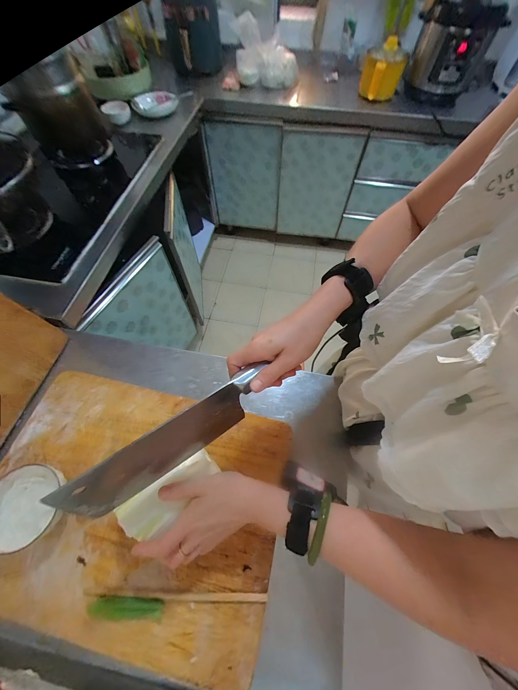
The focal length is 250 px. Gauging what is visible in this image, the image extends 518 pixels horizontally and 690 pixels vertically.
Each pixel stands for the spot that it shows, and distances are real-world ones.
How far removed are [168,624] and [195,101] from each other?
172.0cm

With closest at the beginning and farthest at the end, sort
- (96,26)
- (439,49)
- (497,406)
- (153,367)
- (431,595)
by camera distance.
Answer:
1. (497,406)
2. (431,595)
3. (153,367)
4. (96,26)
5. (439,49)

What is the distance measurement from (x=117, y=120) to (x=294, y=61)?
102.4 cm

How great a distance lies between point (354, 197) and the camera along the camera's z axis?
1384 mm

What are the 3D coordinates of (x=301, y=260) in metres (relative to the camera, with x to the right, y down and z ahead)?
(0.308, -0.605, 1.769)

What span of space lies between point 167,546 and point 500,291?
384 mm

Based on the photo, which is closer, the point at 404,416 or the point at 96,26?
the point at 404,416

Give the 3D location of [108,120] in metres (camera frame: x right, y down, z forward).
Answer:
(-0.572, -0.856, 0.940)

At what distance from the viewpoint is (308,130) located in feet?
3.90

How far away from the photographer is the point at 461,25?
3.388ft

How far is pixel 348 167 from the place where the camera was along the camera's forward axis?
1.36 m

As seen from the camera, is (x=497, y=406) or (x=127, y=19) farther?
(x=127, y=19)

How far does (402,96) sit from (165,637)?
196.5 centimetres

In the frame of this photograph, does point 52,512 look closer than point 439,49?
Yes

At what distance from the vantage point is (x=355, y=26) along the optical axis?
1.40m

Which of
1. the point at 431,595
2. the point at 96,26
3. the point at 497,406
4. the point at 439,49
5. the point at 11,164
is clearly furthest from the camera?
the point at 439,49

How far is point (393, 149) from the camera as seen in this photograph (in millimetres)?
1285

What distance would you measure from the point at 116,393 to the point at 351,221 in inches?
66.04

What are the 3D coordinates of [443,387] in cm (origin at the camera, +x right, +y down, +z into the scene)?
(14.7, 3.3, 19.6)

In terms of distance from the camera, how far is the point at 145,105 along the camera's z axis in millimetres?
1070

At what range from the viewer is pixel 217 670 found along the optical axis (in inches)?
11.48

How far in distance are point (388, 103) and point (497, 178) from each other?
4.987ft

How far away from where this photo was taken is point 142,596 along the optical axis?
317mm
